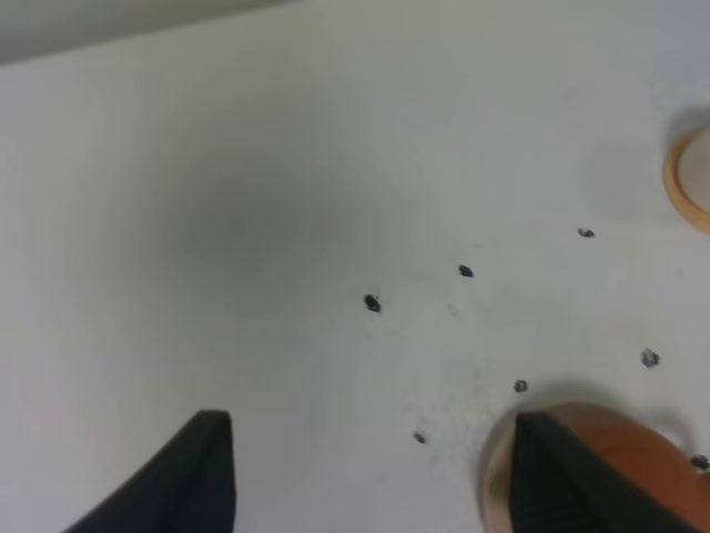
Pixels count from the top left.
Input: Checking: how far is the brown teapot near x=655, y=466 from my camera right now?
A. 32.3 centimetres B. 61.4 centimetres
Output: A.
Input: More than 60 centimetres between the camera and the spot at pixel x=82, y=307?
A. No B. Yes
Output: A.
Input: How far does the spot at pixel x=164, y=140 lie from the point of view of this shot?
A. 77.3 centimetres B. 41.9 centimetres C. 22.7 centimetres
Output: B.
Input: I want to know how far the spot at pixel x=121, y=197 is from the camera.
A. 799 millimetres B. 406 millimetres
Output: B.
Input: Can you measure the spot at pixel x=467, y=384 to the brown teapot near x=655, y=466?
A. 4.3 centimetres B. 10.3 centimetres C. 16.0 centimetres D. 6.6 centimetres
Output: B.
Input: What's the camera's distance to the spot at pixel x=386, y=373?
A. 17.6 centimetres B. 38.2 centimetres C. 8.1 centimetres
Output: B.
